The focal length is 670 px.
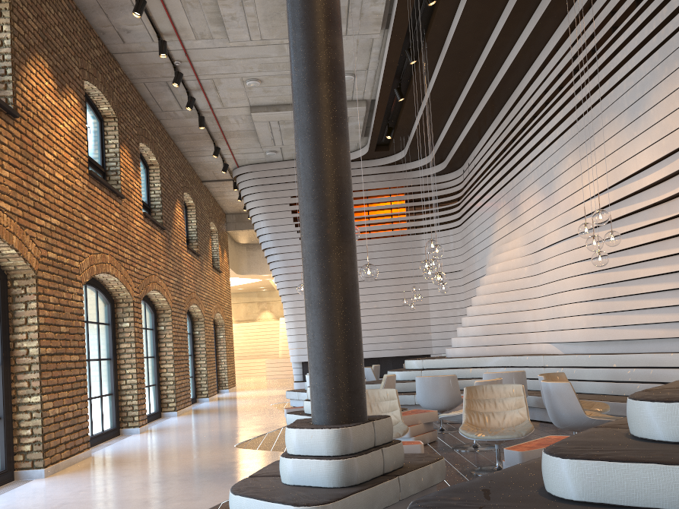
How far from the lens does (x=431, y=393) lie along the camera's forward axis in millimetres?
8721

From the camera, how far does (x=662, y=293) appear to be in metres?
7.67

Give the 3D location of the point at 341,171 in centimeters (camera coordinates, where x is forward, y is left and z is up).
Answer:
(451, -1, 55)

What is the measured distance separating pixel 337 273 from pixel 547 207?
6.55m

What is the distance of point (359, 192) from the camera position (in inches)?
687

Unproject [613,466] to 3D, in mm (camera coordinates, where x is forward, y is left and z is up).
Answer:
(2419, -1005, -777)

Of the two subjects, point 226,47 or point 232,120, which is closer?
point 226,47

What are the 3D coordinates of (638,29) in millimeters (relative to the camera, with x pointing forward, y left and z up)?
(7280, -3119, 2340)

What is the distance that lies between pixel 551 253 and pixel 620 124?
8.98ft

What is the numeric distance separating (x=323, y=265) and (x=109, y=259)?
21.2 feet

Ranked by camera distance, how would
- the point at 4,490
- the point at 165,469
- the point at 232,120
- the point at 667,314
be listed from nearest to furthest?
the point at 4,490 < the point at 165,469 < the point at 667,314 < the point at 232,120

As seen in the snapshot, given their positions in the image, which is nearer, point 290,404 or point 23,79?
point 23,79

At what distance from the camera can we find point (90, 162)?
10.3 meters

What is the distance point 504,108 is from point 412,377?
515cm

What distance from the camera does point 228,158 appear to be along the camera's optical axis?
56.2ft

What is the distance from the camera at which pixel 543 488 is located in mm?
2795

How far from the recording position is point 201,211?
735 inches

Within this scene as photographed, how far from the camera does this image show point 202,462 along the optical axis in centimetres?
744

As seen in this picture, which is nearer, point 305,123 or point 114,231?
point 305,123

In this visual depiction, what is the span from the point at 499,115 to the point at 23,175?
8.64m

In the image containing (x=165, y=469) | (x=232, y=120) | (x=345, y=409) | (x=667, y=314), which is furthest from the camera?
(x=232, y=120)

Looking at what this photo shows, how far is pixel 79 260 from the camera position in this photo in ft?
28.6

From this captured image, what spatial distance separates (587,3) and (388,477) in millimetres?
6822
